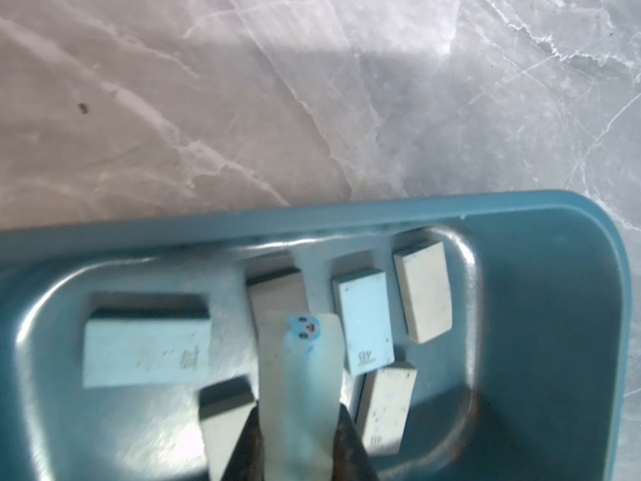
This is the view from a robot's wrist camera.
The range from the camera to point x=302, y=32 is 5.4 in.
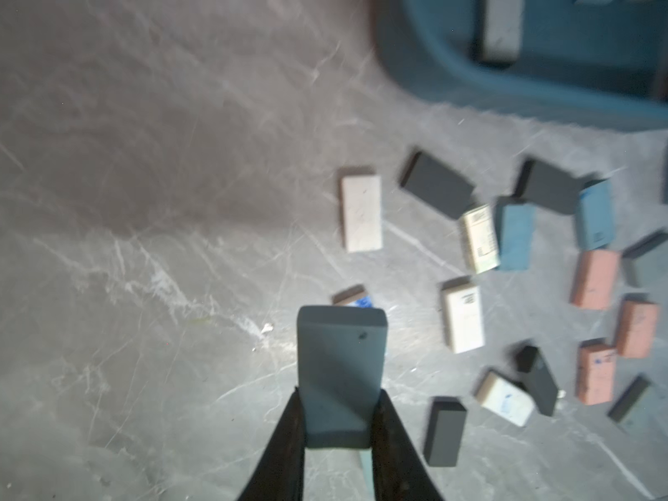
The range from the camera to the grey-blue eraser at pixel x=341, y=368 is 3.1 in.
